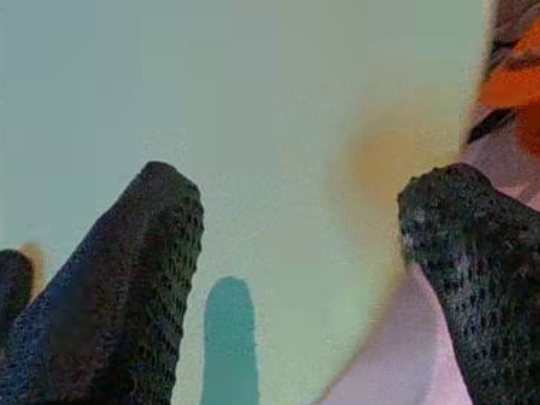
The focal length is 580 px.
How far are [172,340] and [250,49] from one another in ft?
0.302

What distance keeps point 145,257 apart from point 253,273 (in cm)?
6.5

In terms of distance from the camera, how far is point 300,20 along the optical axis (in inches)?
5.56

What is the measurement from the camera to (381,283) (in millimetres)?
117

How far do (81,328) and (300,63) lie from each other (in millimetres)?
94

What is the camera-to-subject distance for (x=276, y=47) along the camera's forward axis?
145mm

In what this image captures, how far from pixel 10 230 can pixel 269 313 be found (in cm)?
11.9

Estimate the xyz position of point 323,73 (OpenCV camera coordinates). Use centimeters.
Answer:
(1.3, -3.1, 13.4)

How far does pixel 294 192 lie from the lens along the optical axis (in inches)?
5.28

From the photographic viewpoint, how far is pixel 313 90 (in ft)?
0.445

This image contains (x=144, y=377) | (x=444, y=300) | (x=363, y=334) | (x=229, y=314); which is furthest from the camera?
(x=229, y=314)

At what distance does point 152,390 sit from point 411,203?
0.173 feet

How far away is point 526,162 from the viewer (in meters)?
0.393

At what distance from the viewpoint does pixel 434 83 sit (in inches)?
4.55

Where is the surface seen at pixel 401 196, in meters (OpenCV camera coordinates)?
(0.024, -0.001, 0.104)

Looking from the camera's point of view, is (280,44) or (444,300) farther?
(280,44)

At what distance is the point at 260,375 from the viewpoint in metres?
0.132

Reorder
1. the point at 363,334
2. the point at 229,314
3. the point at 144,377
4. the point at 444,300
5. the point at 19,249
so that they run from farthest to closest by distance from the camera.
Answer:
the point at 19,249
the point at 229,314
the point at 363,334
the point at 444,300
the point at 144,377

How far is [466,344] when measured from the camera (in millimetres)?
88

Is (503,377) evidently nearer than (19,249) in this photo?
Yes

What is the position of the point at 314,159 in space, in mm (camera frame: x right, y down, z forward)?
(10, -10, 132)

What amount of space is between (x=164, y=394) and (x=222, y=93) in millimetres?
94

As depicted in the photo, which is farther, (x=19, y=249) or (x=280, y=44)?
(x=19, y=249)
